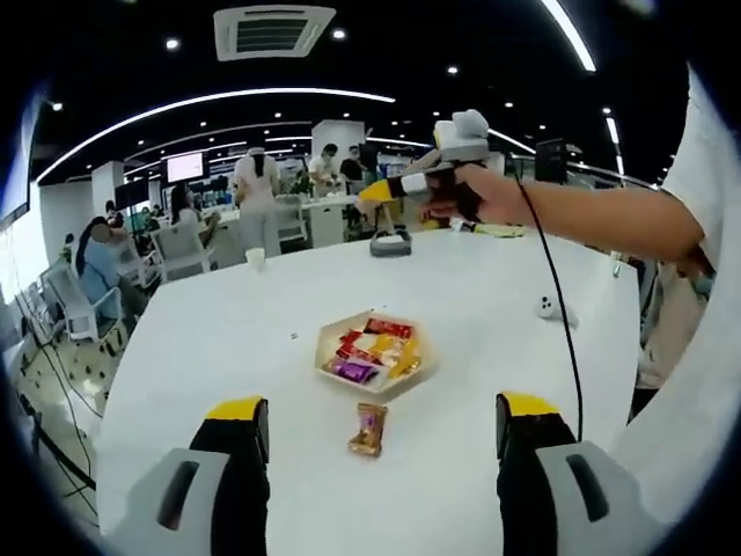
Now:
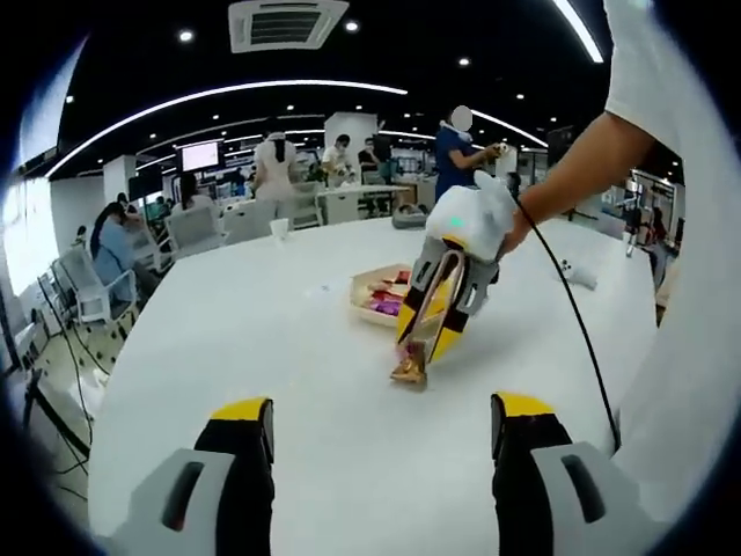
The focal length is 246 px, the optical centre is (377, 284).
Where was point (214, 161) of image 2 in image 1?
[198, 172]
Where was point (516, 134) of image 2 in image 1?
[505, 141]
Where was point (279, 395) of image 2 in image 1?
hidden
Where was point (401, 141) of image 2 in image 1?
[389, 148]
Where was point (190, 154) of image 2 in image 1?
[174, 166]
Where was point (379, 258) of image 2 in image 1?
[352, 297]
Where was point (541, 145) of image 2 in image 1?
[529, 152]
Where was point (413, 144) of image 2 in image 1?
[401, 150]
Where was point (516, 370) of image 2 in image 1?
[476, 436]
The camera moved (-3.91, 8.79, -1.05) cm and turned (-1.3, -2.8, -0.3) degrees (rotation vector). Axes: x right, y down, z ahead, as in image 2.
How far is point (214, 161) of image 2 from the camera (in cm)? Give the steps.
Same point in image 1: (198, 172)
Lens distortion: too large to triangulate
Depth ≈ 200.7 cm
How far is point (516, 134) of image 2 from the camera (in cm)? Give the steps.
Same point in image 1: (505, 141)
Lens distortion: too large to triangulate
Depth ≈ 441.3 cm
